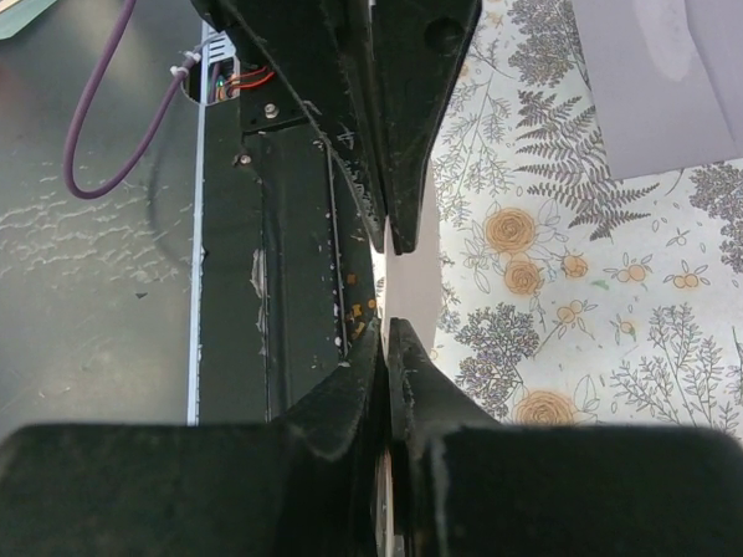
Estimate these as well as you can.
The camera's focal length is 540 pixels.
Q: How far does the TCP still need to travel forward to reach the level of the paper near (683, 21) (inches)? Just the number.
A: 13.5
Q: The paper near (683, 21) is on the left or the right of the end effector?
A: right
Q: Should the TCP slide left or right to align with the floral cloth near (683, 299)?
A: right
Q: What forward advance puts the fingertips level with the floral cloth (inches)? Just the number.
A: 5.6
